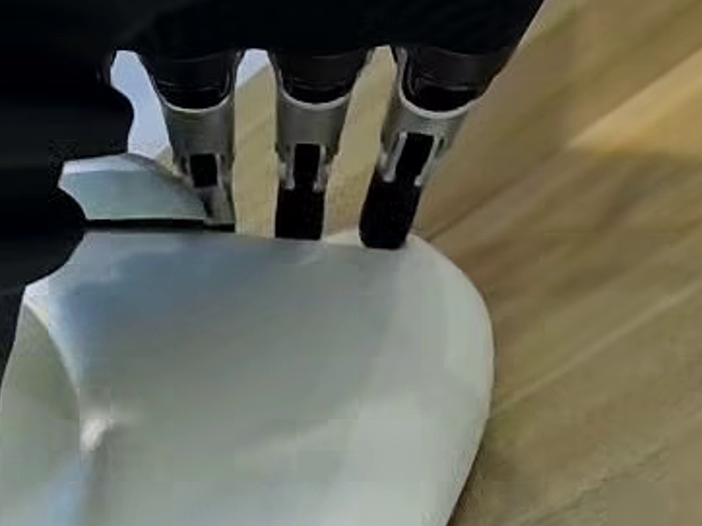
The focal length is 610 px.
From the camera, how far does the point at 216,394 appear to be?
0.129m

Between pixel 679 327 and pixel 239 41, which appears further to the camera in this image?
pixel 679 327

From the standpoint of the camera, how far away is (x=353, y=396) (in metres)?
0.131

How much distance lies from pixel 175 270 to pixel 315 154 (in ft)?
0.142

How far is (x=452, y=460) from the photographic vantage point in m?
0.131

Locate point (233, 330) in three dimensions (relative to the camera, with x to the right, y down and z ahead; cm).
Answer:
(-2.7, 1.6, 14.0)

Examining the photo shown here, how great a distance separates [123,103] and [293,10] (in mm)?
28

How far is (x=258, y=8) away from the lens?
0.081m

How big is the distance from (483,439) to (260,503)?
0.230 ft

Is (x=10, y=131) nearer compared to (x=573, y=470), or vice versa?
(x=10, y=131)

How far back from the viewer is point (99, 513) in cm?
11.1

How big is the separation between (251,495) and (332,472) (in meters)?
0.017

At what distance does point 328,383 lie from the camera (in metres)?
0.133

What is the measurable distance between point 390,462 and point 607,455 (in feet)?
0.171

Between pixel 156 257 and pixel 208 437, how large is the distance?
0.050 m

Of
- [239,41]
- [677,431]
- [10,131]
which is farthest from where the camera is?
[677,431]

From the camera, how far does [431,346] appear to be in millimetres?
142

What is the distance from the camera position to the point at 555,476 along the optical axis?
144 millimetres

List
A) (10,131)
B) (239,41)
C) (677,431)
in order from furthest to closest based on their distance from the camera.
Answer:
(677,431) → (239,41) → (10,131)

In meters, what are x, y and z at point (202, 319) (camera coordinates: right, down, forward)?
(-0.035, 0.013, 0.141)

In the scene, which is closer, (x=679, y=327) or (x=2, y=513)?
(x=2, y=513)

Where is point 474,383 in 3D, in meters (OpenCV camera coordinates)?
(0.028, 0.028, 0.144)

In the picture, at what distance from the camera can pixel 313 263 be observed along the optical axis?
15.3 cm
